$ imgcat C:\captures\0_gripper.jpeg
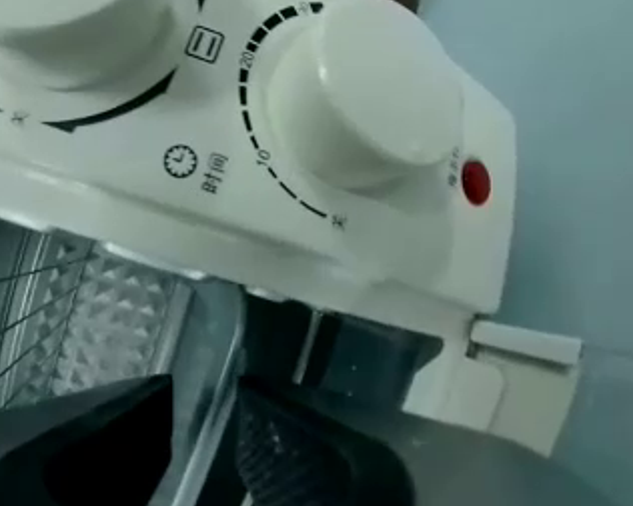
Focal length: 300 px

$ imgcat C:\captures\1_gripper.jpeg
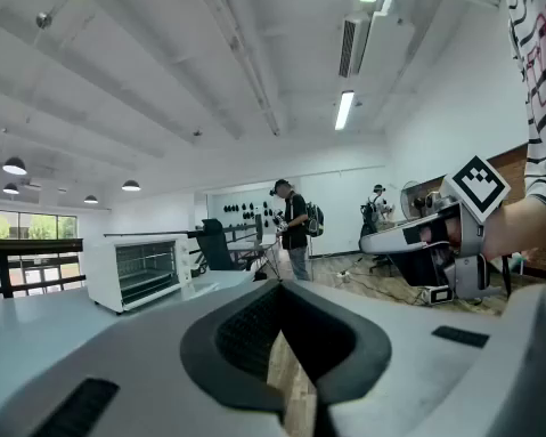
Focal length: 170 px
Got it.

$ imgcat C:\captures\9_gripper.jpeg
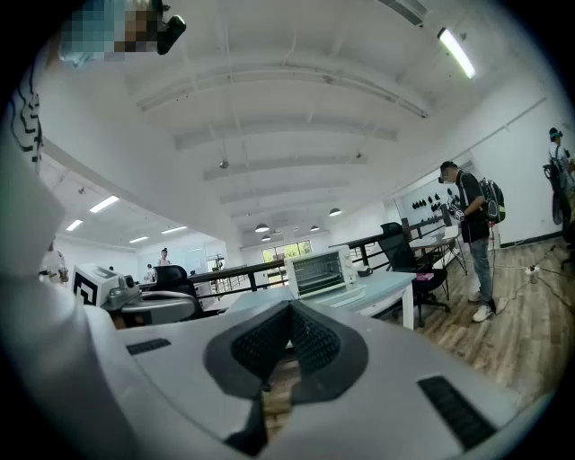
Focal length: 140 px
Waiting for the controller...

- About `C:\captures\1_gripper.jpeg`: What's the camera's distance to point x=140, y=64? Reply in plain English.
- It's roughly 69.3 inches from the lens.
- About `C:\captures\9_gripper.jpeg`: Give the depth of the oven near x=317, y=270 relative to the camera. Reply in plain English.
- Roughly 41.9 inches from the viewpoint.
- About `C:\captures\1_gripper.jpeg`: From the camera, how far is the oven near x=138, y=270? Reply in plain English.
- Looks like 30.7 inches.
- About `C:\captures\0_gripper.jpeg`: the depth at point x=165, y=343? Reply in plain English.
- I'd estimate 10.6 inches.
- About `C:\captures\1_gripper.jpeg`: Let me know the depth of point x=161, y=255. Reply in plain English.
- Looks like 31.6 inches.
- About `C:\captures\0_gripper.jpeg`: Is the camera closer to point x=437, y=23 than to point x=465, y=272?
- No.
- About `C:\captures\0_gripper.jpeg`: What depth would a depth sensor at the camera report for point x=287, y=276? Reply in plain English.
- It's 2.5 inches away.
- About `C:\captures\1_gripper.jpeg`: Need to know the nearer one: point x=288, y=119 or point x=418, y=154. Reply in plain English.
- Point x=418, y=154 is the nearer one.
